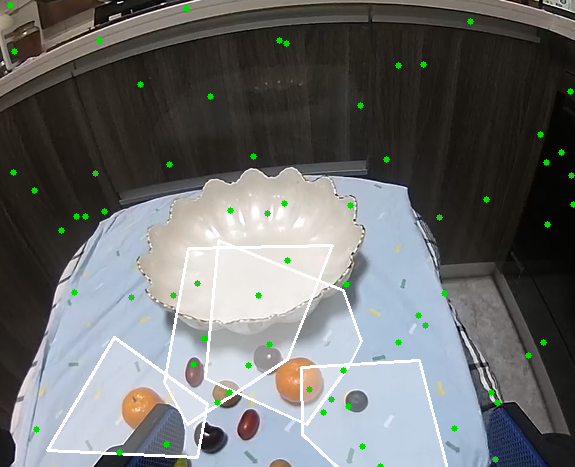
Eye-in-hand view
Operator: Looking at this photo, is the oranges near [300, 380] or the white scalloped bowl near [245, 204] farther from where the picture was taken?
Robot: the white scalloped bowl
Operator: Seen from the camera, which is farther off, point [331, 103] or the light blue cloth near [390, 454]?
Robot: point [331, 103]
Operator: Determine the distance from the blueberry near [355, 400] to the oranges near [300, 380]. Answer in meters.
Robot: 0.058 m
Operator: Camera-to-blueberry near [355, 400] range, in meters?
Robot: 0.325 m
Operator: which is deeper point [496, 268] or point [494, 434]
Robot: point [496, 268]
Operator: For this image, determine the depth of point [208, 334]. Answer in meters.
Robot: 0.426 m
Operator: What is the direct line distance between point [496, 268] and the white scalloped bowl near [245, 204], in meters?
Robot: 0.809 m
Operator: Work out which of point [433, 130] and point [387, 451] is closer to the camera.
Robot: point [387, 451]
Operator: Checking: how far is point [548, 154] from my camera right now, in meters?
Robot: 0.655 m
